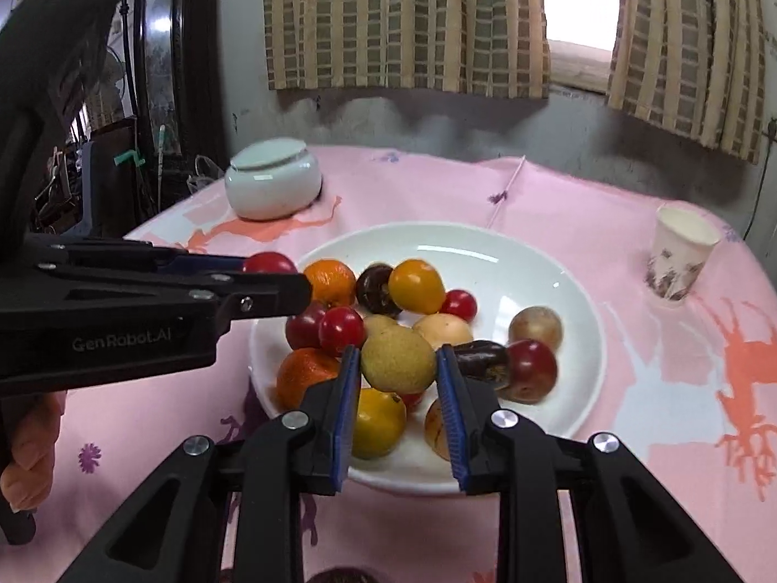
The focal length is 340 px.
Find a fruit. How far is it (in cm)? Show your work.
Location: (416, 286)
Endpoints: (389, 279), (444, 292)
Apparent span = sqrt((444 - 389)**2 + (292 - 279)**2) = 57 px
Real span ~ 4.0 cm
Depth = focal length * real span / apparent span = 340 * 4.0 / 57 = 23.9 cm
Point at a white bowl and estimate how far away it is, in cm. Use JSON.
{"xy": [271, 178], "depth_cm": 39.2}
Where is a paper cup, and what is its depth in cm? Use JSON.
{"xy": [686, 239], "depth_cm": 21.5}
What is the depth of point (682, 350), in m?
0.212
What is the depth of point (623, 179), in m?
0.791
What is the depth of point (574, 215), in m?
0.388
